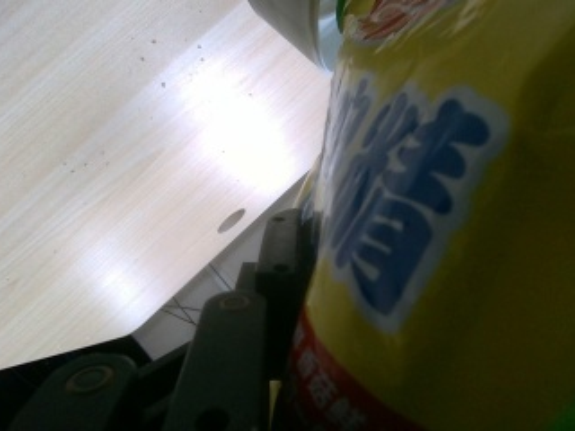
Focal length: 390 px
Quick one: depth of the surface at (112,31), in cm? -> 19
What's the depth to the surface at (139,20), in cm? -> 19
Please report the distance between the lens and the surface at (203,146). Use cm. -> 30
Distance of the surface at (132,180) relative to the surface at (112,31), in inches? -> 4
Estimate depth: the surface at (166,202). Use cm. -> 32
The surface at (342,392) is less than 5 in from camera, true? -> yes
